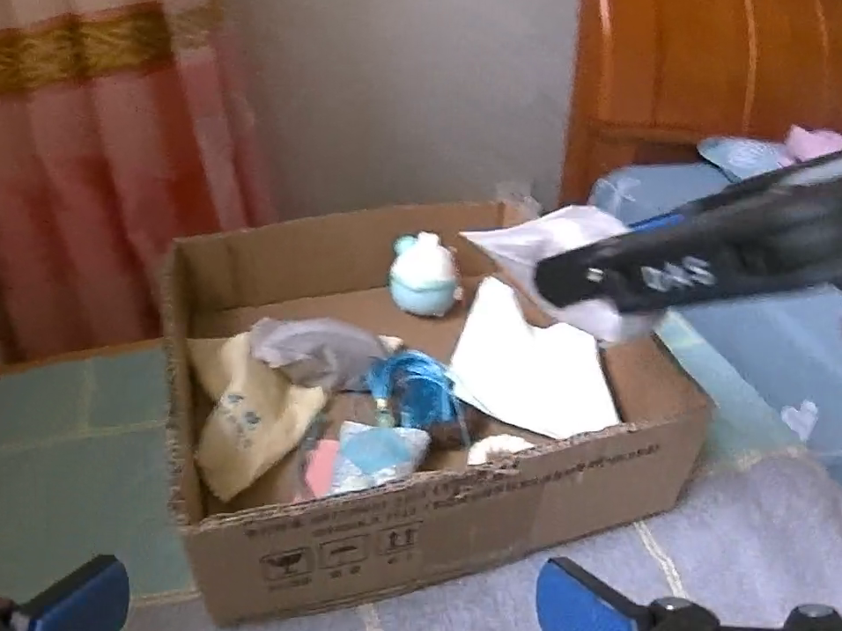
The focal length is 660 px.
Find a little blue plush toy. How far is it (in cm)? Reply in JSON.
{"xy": [425, 287], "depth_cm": 42.2}
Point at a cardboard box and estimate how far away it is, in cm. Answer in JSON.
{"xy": [263, 553], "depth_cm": 25.5}
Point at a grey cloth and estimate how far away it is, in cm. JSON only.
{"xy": [763, 533], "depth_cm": 30.5}
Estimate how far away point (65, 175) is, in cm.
59.4
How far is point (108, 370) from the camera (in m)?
0.436
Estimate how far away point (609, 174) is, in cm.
101.7
